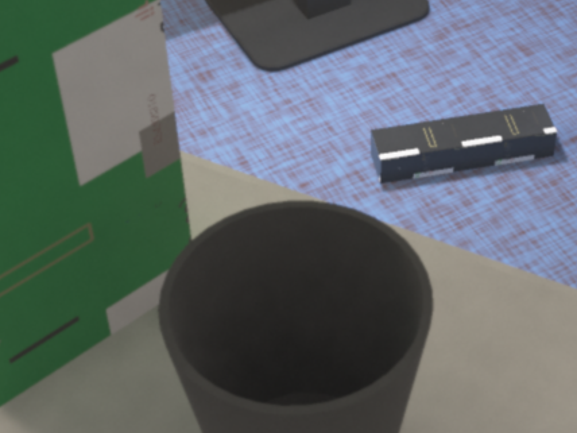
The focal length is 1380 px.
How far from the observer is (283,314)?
47.3 cm

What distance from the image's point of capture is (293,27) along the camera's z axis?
152.4 centimetres

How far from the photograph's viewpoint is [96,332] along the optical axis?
0.52 meters

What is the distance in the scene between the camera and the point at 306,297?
1.537ft

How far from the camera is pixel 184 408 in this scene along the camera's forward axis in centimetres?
50.0

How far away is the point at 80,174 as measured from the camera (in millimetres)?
461

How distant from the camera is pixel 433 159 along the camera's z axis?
1.36m

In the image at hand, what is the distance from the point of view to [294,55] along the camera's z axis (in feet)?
4.89

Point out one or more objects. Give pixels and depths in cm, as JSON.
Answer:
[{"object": "box", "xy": [463, 143], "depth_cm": 135.4}, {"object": "cup", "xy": [298, 343], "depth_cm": 48.2}]
